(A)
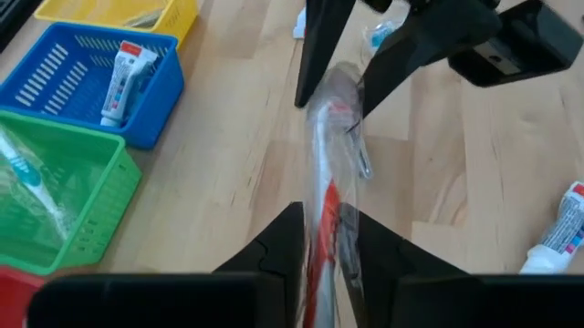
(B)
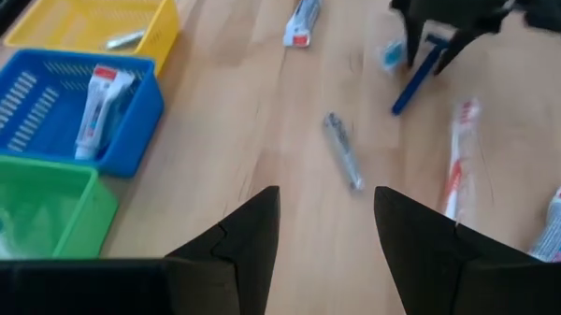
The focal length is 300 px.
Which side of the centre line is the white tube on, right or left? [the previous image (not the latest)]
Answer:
Right
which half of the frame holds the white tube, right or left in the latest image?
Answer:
Left
